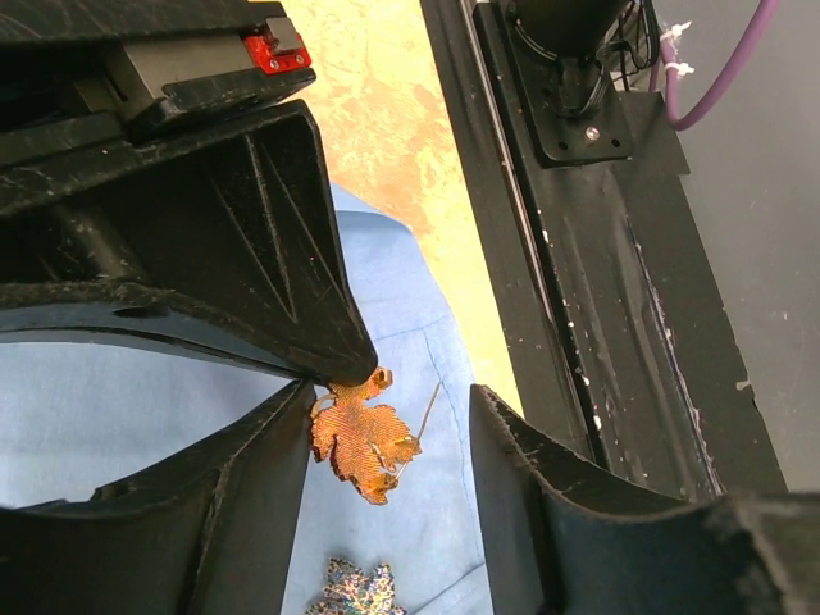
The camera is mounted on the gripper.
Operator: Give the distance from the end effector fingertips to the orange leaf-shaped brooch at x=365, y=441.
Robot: 1.5 cm.
